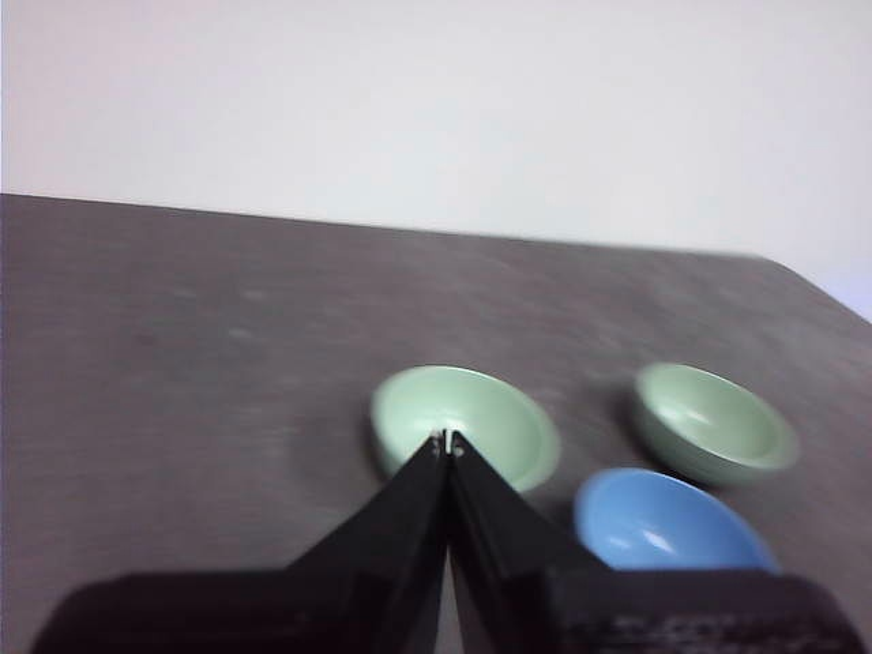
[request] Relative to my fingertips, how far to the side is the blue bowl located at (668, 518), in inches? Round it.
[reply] Right by 7 in.
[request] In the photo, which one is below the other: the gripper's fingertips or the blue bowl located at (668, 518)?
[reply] The blue bowl located at (668, 518).
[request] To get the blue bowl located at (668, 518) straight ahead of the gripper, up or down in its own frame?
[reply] Down.
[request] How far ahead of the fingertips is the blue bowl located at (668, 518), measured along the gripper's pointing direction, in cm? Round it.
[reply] 28 cm.
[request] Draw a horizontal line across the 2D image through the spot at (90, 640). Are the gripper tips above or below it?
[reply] Above.
